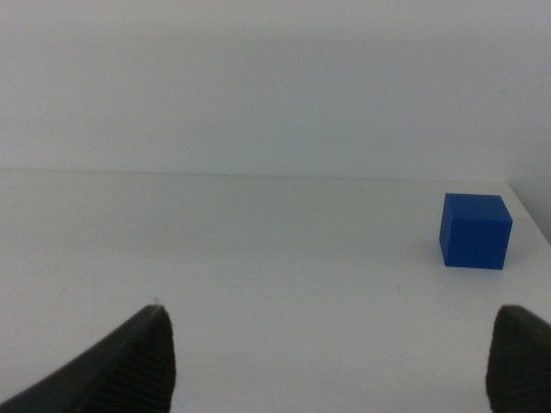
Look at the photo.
The distance separating the blue cube from the fingertips is 36 centimetres.
